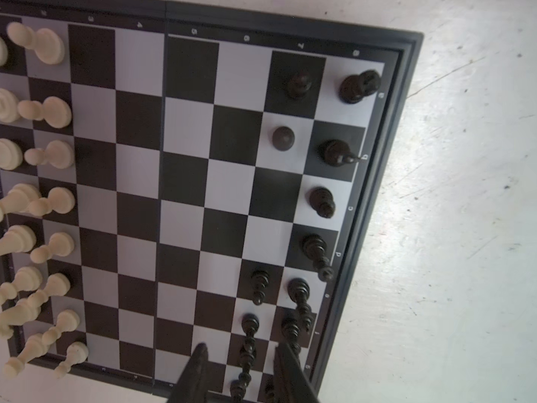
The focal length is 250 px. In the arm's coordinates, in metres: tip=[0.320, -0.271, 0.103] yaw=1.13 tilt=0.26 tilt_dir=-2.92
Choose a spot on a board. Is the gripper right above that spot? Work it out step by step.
Board: at (141, 181)
Going straight down, the gripper lands at: (253, 273)
Offset right in the picture ≈ -0.069 m
Offset up in the picture ≈ 0.053 m
Picture right, in the arm's axes = (cos(yaw), sin(yaw)) = (cos(1.13), sin(1.13)) = (0.427, 0.904)
Picture up, in the arm's axes = (-sin(yaw), cos(yaw)) = (-0.904, 0.427)
Move = offset right × picture right + offset up × picture up = -0.069 × (0.427, 0.904) + 0.053 × (-0.904, 0.427) = (-0.077, -0.040) m
Goal = tip + move = (0.320, -0.271) + (-0.077, -0.040) = (0.243, -0.311) m
Length of the move = √((-0.077)² + (-0.040)²) = 0.087 m
Lined up (within 0.02 m)? 0.087 ≥ 0.02, so no
